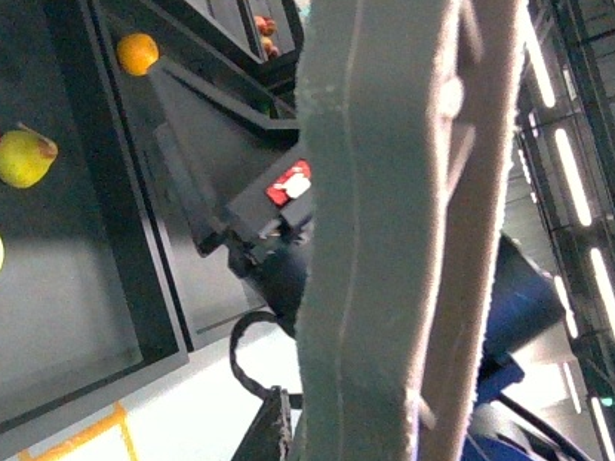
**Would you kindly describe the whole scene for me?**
A large grey-green object with brown edges fills the middle of the view, close to the camera and blocking much of what is behind it. To the left are dark bins or trays holding a few yellow and orange fruit-like items, and behind the object is dark equipment with a black cable. Bright strip lights run along the ceiling on the right.

**Roughly how far is the point at 383,261 from the spot at pixel 111,27 in the actual scene? Reply in plain English.**
Close to 1.201 m.

**Is the spot at pixel 191,117 nearer to the point the photo was taken from than the point at 383,261?**
No

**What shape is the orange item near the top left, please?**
Round, like a ball

**which one closer to camera, the spot at pixel 91,11 or the spot at pixel 252,442? Reply in plain English.**
The spot at pixel 252,442, I think.

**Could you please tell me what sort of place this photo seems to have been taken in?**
It looks like a large indoor space, such as a warehouse or workshop, with rows of bright strip lights overhead.

**Does the spot at pixel 111,27 or the spot at pixel 154,240 sit farther from the camera? Reply in plain English.**
The spot at pixel 111,27, it's more distant.

